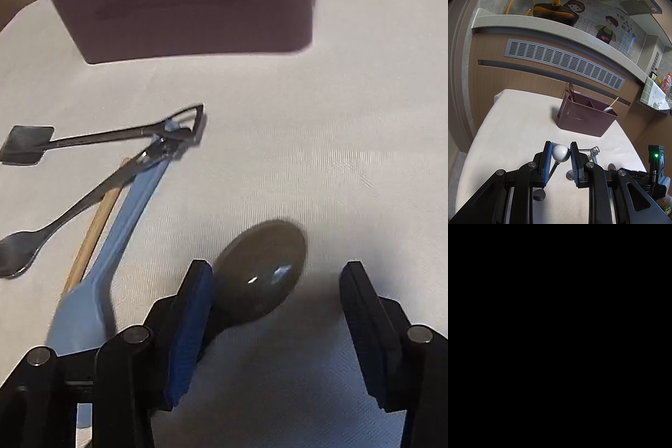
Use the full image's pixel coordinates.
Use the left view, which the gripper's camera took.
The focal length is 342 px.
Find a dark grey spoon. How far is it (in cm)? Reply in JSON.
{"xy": [263, 274], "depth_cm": 11.9}
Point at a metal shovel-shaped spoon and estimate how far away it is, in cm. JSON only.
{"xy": [26, 144], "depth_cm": 18.2}
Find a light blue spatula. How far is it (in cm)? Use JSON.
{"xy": [122, 227], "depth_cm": 14.2}
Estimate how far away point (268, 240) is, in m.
0.127
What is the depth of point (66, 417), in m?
0.055
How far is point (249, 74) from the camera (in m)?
0.196
